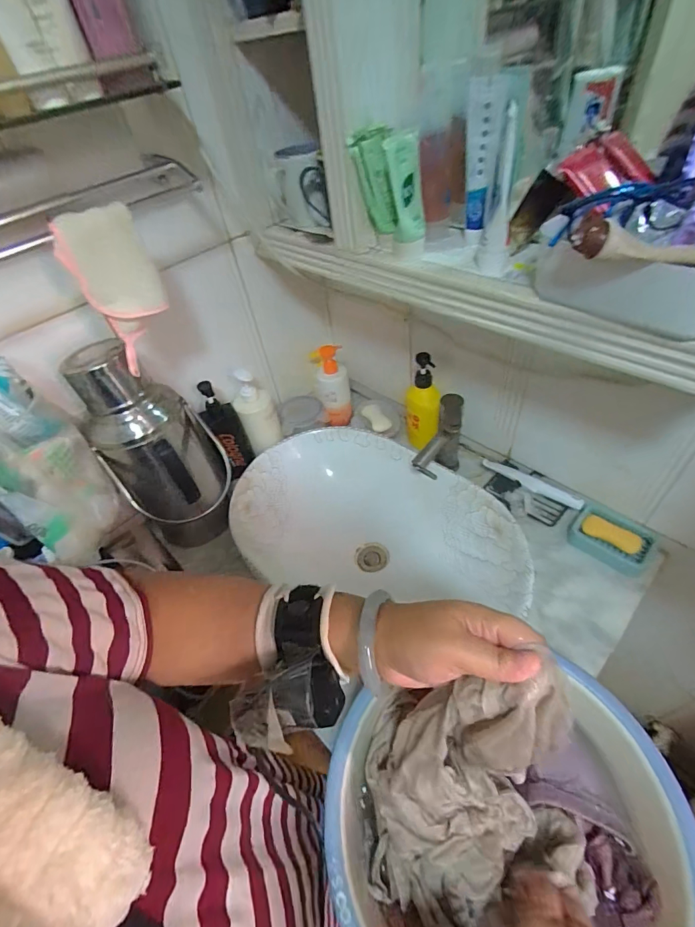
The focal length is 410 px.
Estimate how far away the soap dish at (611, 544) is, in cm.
71.0
